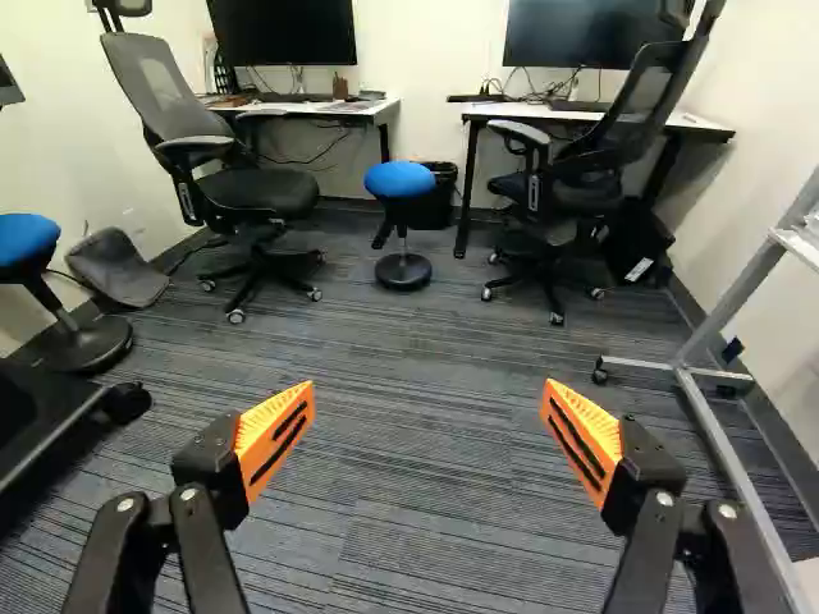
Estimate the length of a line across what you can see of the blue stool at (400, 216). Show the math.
True span: about 60.6 cm
Edge pixels: (400, 161), (400, 289)
Span in pixels = 289 - 161 = 128 px
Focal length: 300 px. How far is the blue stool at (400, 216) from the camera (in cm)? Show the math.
Distance = focal length * true span / span in pixels = 300 * 60.6 / 128 = 142.0 cm
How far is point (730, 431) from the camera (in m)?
1.055
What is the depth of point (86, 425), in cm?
105.3
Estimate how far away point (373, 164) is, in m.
2.258
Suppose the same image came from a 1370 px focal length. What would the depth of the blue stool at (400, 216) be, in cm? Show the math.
Distance = focal length * true span / span in pixels = 1370 * 60.6 / 128 = 648.6 cm
